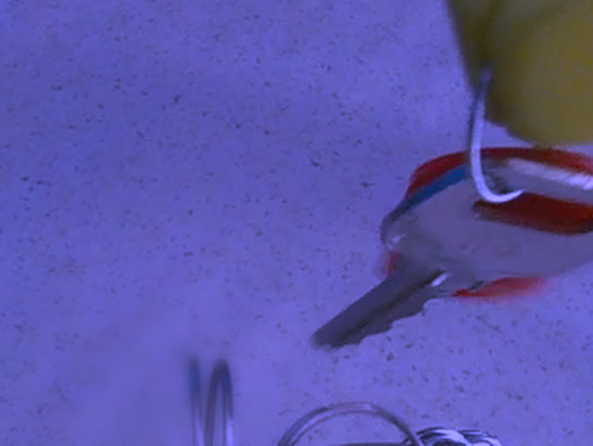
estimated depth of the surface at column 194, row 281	39.1cm
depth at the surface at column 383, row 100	49.7cm
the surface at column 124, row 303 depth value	37.7cm
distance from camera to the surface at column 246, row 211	42.5cm
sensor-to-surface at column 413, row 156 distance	46.7cm
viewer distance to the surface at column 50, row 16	51.6cm
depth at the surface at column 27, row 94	46.4cm
